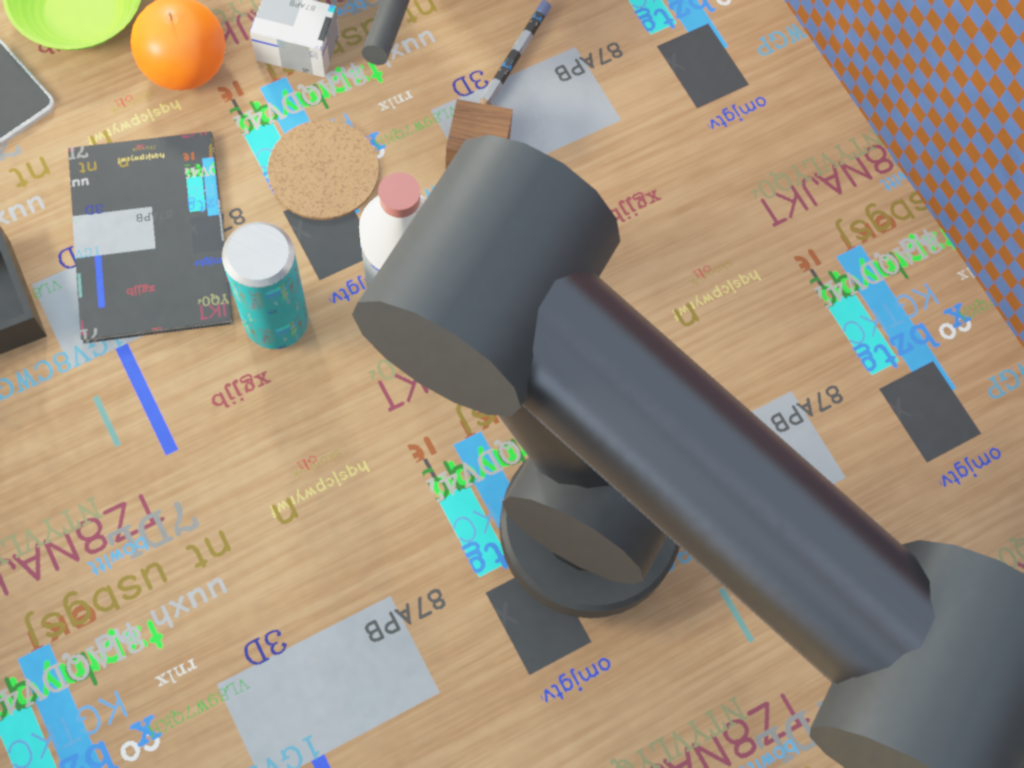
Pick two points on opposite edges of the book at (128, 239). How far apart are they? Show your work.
True size ≈ 12.1 cm
Edge pixels: (74, 245), (222, 229)
Size in the image = √((222 − 74)² + (245 − 229)²) = 149 px
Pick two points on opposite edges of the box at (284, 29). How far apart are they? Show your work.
True size ≈ 7.0 cm
Edge pixels: (254, 22), (335, 43)
Size in the image = √((335 − 254)² + (43 − 22)²) = 84 px
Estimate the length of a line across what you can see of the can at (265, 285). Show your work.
True size ≈ 5.2 cm
Edge pixels: (234, 296), (299, 275)
Size in the image = √((299 − 234)² + (296 − 275)²) = 68 px
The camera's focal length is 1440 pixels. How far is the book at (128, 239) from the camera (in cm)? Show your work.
Distance = focal length × true size / size in the image = 1440 × 12.1 / 149 = 116.9 cm
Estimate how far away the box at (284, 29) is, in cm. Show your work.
Distance = focal length × true size / size in the image = 1440 × 7.0 / 84 = 120.0 cm
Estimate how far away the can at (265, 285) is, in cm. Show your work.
Distance = focal length × true size / size in the image = 1440 × 5.2 / 68 = 110.1 cm
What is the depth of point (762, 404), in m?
1.184
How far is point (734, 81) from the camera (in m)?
1.289
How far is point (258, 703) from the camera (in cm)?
108.2
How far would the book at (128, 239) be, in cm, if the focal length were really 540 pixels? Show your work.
Distance = focal length × true size / size in the image = 540 × 12.1 / 149 = 43.9 cm
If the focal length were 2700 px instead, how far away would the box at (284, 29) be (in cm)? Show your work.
Distance = focal length × true size / size in the image = 2700 × 7.0 / 84 = 225.0 cm
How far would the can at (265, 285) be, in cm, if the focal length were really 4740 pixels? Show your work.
Distance = focal length × true size / size in the image = 4740 × 5.2 / 68 = 362.5 cm
